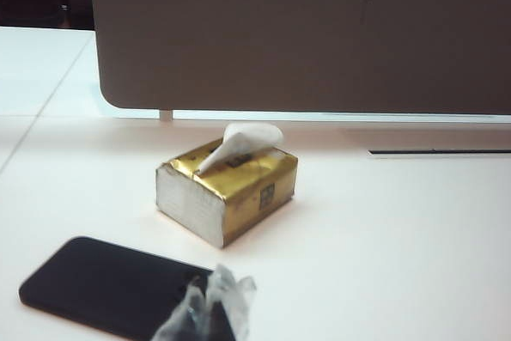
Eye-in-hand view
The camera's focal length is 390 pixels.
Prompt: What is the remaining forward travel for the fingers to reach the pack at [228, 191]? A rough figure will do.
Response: About 25 centimeters.

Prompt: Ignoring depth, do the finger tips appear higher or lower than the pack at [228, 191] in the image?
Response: In the image, the finger tips appear lower than the pack at [228, 191].

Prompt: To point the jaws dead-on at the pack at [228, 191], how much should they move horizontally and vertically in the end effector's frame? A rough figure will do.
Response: Left 1 centimeter, then down 13 centimeters.

